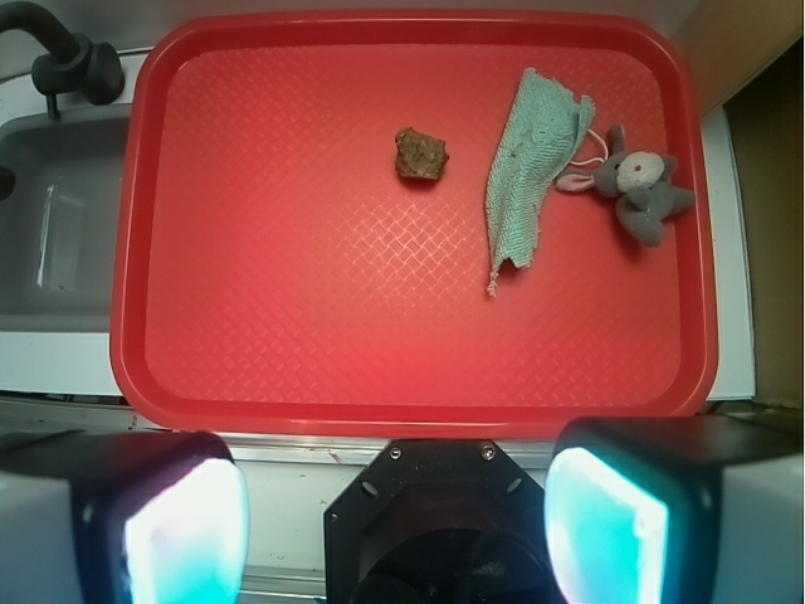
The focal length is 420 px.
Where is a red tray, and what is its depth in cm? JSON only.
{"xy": [377, 391], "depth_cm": 27.5}
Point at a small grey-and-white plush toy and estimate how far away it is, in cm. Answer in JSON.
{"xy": [638, 193], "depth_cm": 24.6}
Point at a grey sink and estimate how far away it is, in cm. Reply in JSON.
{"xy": [55, 240], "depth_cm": 30.8}
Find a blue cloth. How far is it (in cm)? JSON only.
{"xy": [532, 164], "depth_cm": 25.9}
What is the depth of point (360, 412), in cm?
27.0
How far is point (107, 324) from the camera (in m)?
0.301
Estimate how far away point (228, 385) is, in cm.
27.7
